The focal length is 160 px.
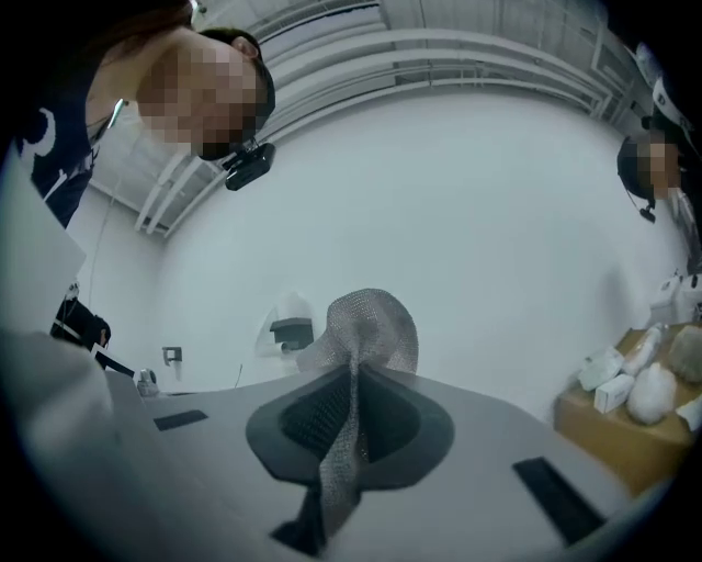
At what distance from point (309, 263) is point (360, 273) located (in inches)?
8.40

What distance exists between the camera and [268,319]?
521mm

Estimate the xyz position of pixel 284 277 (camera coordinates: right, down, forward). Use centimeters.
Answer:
(-28.7, -1.9, 66.0)

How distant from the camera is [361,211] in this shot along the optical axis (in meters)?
0.626

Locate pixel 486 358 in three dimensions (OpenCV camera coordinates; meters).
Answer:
(0.378, 0.219, 0.374)

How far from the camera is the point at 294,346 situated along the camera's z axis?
1.580ft

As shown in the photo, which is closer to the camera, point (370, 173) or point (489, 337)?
point (489, 337)

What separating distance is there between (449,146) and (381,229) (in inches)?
22.72

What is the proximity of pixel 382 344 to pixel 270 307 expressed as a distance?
0.648 metres

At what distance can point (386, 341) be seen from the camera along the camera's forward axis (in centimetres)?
11.7

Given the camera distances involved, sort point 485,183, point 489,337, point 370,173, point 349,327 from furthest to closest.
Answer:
point 370,173 → point 485,183 → point 489,337 → point 349,327

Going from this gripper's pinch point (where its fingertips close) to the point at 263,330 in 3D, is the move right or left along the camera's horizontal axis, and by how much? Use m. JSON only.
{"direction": "left", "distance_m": 0.298}

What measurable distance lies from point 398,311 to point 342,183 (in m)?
0.756

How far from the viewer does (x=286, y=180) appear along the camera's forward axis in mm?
857

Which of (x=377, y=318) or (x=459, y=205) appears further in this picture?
(x=459, y=205)

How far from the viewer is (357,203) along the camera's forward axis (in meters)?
0.644

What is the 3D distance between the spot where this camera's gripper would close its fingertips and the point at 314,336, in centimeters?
48.8

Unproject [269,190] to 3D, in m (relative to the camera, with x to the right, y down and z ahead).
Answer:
(-0.523, -0.565, 0.888)

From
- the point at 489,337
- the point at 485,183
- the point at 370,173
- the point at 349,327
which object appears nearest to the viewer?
the point at 349,327

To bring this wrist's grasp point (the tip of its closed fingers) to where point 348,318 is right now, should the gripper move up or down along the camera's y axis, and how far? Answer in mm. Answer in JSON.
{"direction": "up", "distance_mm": 25}

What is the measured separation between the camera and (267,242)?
75.5 centimetres

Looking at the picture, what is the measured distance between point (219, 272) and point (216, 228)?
0.439m

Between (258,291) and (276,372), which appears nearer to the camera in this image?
(276,372)

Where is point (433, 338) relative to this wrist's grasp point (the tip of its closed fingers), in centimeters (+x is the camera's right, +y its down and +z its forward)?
(23.7, 11.1, 33.0)

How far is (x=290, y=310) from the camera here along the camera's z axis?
20.71 inches

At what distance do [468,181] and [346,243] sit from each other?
0.546 m

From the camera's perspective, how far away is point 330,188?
0.719m
